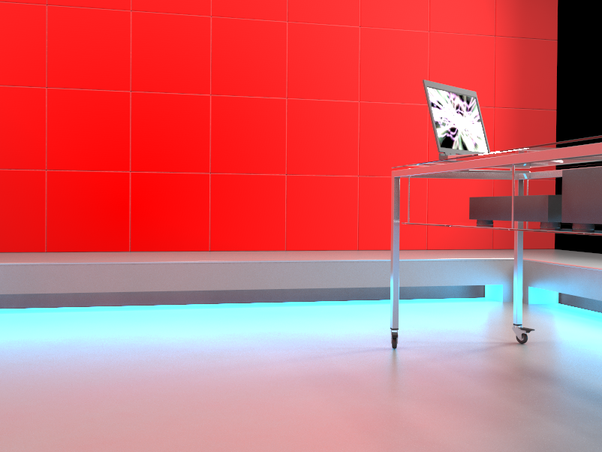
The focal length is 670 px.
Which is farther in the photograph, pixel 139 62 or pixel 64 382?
pixel 139 62

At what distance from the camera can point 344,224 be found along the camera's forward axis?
4.47 metres

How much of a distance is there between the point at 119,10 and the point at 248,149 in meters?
1.16

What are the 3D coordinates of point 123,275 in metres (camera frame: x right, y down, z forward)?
(-0.90, 0.25, 3.34)

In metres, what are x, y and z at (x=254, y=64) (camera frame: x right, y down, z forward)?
(-0.30, -1.05, 4.29)

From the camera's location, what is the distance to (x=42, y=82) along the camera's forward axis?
3954 mm

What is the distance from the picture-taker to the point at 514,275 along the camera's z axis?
270cm

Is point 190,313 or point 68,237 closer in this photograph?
point 190,313

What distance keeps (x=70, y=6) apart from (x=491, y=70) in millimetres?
2847

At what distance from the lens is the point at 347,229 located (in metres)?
4.48

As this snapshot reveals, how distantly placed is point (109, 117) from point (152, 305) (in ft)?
4.17

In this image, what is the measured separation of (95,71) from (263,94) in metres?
1.06

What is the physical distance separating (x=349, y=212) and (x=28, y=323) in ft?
7.33

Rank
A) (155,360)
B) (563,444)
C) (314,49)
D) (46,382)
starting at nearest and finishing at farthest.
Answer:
1. (563,444)
2. (46,382)
3. (155,360)
4. (314,49)

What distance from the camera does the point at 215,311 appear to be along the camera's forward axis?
11.1 feet

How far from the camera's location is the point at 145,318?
3141 millimetres

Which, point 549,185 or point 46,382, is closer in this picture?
point 46,382

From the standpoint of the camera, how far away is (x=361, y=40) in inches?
176

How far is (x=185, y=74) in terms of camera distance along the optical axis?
13.7 ft

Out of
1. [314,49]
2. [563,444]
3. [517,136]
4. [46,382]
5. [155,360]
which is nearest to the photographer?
[563,444]

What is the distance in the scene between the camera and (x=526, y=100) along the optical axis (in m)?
4.79

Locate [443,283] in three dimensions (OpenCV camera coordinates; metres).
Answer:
(0.80, 0.32, 3.79)

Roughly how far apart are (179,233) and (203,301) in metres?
0.70
